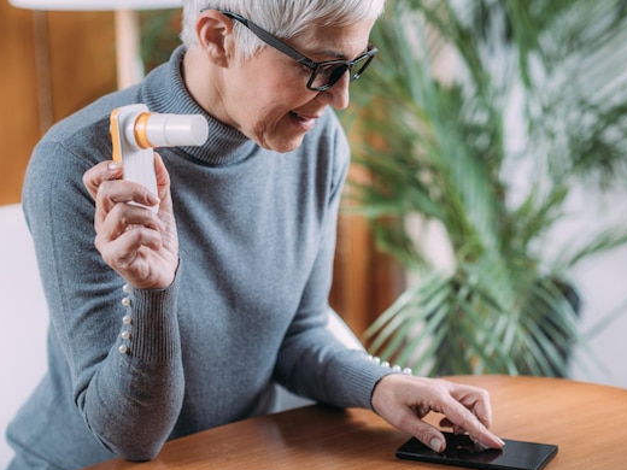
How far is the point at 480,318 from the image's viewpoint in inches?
73.3

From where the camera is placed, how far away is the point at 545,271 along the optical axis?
2.55 m

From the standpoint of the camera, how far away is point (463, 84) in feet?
7.57

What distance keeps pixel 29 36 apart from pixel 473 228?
1142 mm

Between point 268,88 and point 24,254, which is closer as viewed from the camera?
point 268,88

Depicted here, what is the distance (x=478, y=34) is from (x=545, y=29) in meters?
0.35

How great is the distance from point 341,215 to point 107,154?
1.82m

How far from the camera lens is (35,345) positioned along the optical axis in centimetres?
149

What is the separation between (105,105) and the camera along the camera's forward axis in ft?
4.22

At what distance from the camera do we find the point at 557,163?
7.23 feet

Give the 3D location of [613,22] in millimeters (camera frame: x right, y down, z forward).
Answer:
(636, -452, 2125)

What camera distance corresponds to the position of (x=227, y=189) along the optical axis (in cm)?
134

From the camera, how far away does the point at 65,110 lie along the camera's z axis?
246 cm

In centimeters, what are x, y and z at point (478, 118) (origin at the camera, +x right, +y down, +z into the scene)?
(39, -28, 240)

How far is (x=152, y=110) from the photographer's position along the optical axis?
1.29 meters

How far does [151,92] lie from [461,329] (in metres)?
0.81

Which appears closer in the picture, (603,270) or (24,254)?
(24,254)

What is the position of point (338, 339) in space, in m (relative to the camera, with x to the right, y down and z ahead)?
(0.04, 0.15, 1.48)

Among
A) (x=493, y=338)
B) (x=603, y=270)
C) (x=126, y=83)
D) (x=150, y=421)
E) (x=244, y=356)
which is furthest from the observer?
(x=603, y=270)

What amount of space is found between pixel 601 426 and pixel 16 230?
0.88 meters

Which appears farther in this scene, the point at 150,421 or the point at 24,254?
the point at 24,254

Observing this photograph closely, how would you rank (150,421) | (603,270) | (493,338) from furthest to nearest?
(603,270) → (493,338) → (150,421)

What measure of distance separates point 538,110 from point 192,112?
131 centimetres
